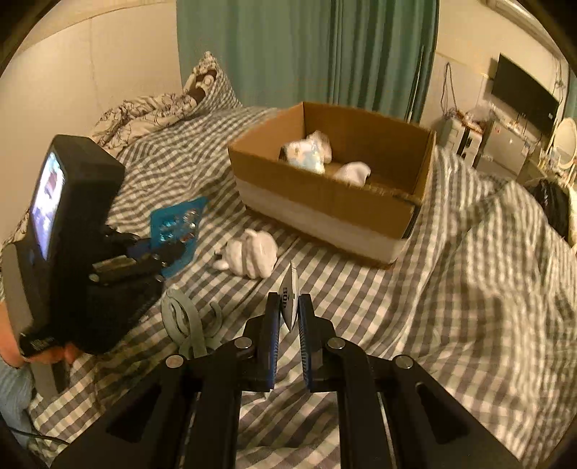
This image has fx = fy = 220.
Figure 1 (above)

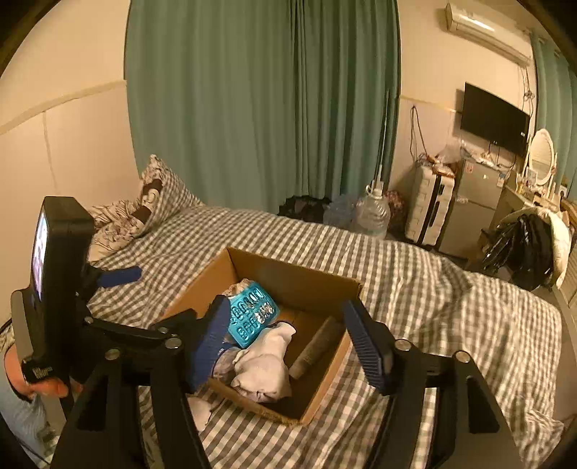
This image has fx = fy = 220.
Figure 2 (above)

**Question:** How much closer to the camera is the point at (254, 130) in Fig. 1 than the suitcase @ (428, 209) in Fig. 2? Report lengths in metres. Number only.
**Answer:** 1.152

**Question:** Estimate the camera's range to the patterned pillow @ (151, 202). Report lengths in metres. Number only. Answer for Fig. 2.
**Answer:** 0.486

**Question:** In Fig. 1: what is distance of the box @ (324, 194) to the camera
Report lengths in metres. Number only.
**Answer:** 0.206

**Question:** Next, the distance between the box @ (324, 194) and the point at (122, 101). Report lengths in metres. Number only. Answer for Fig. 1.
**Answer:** 0.663

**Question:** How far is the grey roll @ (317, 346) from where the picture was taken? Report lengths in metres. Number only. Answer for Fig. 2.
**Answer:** 0.304

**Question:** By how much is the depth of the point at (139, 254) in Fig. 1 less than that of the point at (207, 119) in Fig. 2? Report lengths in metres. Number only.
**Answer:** 0.823

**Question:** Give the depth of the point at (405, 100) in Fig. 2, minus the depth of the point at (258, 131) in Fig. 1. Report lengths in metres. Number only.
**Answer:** 1.157

